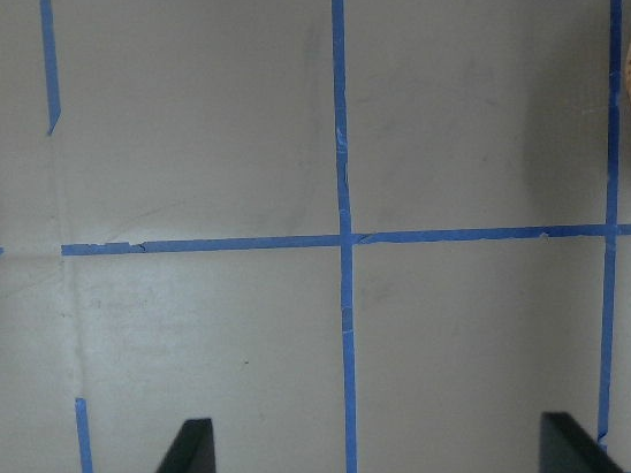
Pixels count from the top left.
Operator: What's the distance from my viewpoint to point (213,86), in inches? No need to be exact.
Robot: Point (213,86) sits about 18 in away.
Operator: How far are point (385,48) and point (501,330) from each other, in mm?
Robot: Roughly 270 mm in a straight line.
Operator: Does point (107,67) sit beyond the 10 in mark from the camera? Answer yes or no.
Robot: yes
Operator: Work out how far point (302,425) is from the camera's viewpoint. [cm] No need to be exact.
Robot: Roughly 49 cm from the viewpoint.
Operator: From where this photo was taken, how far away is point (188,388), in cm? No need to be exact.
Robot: Approximately 49 cm.
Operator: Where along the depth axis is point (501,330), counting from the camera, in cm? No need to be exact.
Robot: I'd estimate 48 cm.
